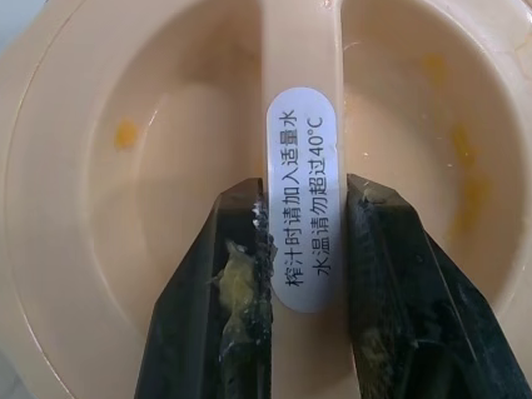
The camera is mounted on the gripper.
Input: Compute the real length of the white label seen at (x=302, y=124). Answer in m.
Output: around 0.042 metres
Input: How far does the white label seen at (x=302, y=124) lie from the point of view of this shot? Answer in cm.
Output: around 9.5 centimetres
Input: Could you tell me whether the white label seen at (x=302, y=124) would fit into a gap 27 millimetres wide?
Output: yes
